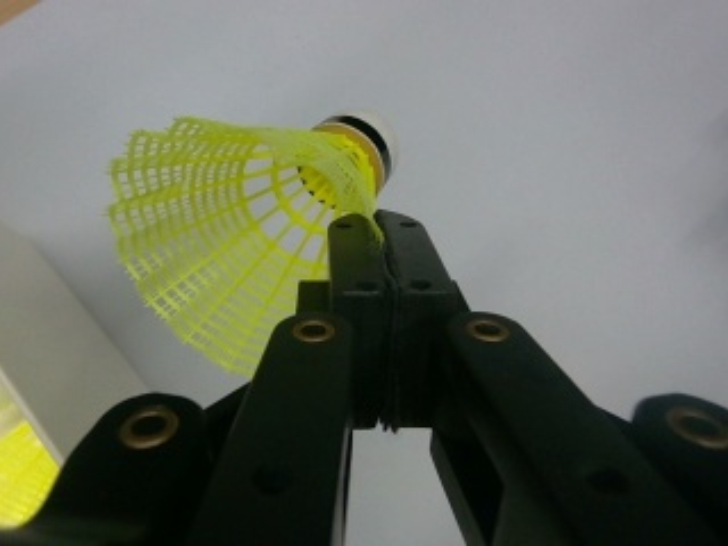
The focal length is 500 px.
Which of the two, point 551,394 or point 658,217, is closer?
point 551,394

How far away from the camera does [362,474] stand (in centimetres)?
26.0

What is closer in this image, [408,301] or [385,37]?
[408,301]

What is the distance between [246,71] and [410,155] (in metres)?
0.116

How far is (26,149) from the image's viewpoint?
27.7 cm

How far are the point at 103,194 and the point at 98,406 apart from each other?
159mm

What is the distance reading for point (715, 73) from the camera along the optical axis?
349 millimetres

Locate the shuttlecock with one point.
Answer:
[230,228]

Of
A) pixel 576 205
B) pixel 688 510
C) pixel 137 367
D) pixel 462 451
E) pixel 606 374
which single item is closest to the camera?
pixel 688 510

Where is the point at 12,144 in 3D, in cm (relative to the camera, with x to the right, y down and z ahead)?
(-20.6, -7.5, 27.6)

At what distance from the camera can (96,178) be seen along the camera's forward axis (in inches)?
10.96

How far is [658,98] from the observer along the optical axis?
0.339m

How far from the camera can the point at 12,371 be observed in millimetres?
120

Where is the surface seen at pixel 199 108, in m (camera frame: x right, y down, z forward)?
(-0.101, -0.101, 0.296)

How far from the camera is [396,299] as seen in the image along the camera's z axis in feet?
0.291

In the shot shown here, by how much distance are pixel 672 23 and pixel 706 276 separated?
0.181 m

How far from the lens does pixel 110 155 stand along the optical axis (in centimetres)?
28.2

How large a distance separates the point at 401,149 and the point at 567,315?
0.140 meters
